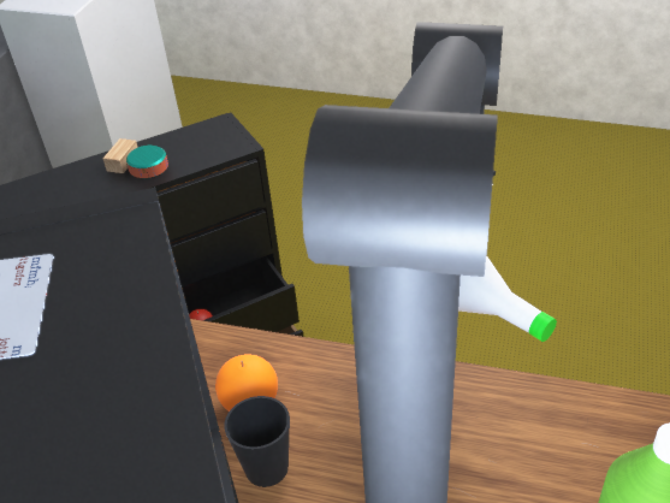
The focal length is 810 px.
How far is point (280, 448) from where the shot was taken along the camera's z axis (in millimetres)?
949

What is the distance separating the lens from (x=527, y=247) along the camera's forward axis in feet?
8.749

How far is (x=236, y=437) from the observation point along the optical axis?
3.229 feet

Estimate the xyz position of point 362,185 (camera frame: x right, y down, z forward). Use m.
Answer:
(0.012, -0.029, 0.362)

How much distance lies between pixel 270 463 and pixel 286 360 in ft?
0.709

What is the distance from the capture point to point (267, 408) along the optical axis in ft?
3.246

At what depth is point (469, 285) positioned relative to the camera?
0.941m

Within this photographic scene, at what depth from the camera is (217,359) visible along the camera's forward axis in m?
1.161

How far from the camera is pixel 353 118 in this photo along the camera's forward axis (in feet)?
1.239

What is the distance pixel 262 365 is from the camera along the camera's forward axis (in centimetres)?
105.7

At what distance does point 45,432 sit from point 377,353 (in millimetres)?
176

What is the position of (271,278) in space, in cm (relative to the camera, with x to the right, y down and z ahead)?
(-16.3, 7.0, 209.5)
